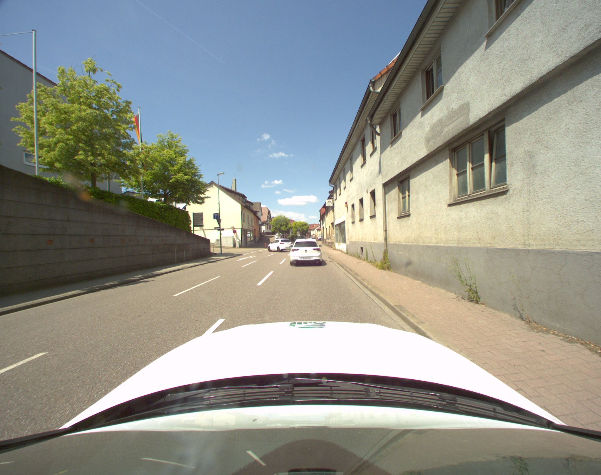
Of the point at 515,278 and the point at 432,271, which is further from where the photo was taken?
the point at 432,271

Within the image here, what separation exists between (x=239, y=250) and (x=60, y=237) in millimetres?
21507

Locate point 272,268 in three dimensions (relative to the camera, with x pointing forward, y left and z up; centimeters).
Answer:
(1089, 156, -156)

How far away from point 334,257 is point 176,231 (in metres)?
10.9

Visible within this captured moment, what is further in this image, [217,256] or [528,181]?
[217,256]

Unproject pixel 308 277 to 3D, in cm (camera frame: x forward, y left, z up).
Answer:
(844, -16, -153)

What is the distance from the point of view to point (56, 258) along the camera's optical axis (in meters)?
8.09

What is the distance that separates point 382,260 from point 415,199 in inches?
125

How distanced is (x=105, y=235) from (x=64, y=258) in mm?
1919

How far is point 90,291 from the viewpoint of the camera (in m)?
7.30

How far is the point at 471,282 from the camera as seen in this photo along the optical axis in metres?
4.26

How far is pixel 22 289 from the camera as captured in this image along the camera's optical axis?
7081 millimetres

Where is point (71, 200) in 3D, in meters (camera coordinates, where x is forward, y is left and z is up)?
(8.64, 8.95, 1.34)

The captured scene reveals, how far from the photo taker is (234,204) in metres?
36.4

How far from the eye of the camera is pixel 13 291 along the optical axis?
684cm

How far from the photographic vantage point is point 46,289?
745 centimetres

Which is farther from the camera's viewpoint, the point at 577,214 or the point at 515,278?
the point at 515,278

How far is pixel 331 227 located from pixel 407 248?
68.7 ft

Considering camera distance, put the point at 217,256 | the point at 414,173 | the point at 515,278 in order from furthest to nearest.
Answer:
the point at 217,256 > the point at 414,173 > the point at 515,278

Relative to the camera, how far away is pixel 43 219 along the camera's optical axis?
7676 mm

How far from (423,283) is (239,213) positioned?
3365cm

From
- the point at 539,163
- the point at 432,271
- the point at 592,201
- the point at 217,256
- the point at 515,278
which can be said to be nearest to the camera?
the point at 592,201

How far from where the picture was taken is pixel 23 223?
7157 mm
